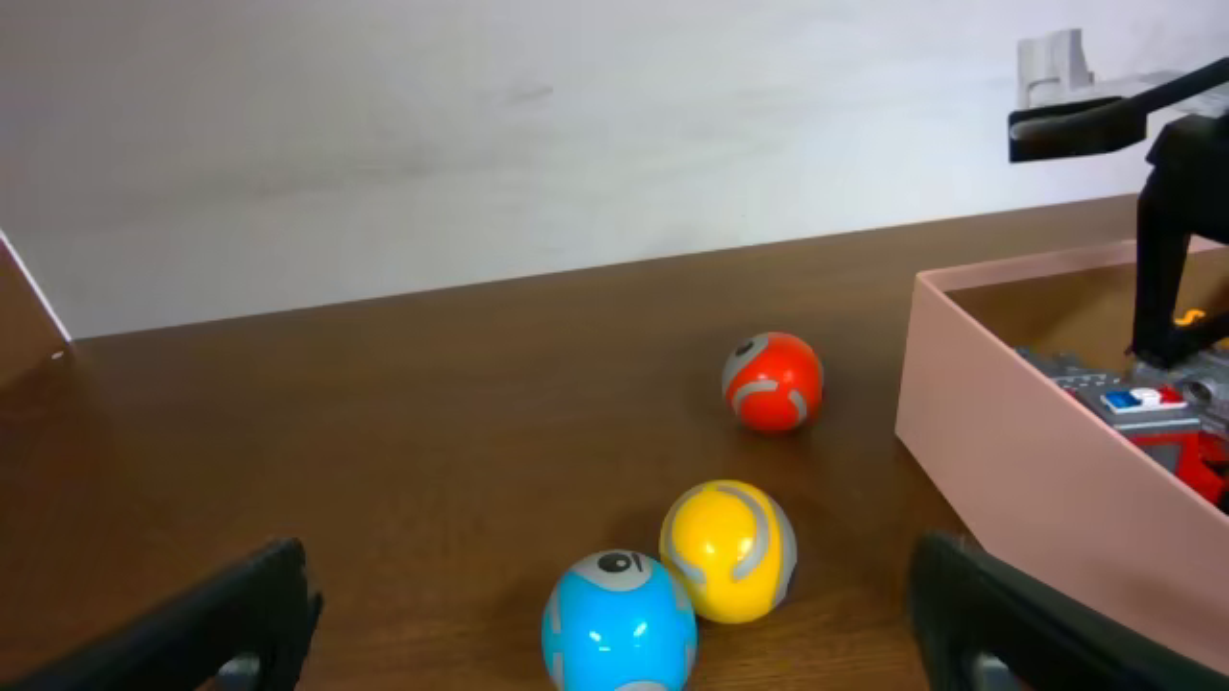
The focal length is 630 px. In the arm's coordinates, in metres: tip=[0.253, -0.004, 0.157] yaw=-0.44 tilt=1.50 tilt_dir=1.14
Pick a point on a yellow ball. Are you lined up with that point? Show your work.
Yellow ball: at (726, 530)
Where the gripper would land if lowered vertically: below the image
Gap right in the image ≈ 0.030 m
Gap up in the image ≈ 0.113 m
Image right, in the arm's axes = (cos(yaw), sin(yaw)) = (cos(-0.44), sin(-0.44)) = (0.905, -0.426)
Image up, in the arm's axes = (-sin(yaw), cos(yaw)) = (0.426, 0.905)
Move = gap right × image right + gap up × image up = 0.030 × (0.905, -0.426) + 0.113 × (0.426, 0.905) = (0.075, 0.089) m
New position = tip + move = (0.253, -0.004) + (0.075, 0.089) = (0.328, 0.085) m
Length of the move = √(0.075² + 0.089²) = 0.116 m
Lined up (within 0.02 m)? 0.116 ≥ 0.02, so no
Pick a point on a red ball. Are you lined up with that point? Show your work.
Red ball: at (774, 371)
Where the gripper would land if lowered vertically: below the image
Gap right in the image ≈ 0.073 m
Gap up in the image ≈ 0.230 m
Image right, in the arm's axes = (cos(yaw), sin(yaw)) = (cos(-0.44), sin(-0.44)) = (0.905, -0.426)
Image up, in the arm's axes = (-sin(yaw), cos(yaw)) = (0.426, 0.905)
Move = gap right × image right + gap up × image up = 0.073 × (0.905, -0.426) + 0.230 × (0.426, 0.905) = (0.164, 0.177) m
New position = tip + move = (0.253, -0.004) + (0.164, 0.177) = (0.417, 0.173) m
Length of the move = √(0.164² + 0.177²) = 0.241 m
Lined up (within 0.02 m)? 0.241 ≥ 0.02, so no
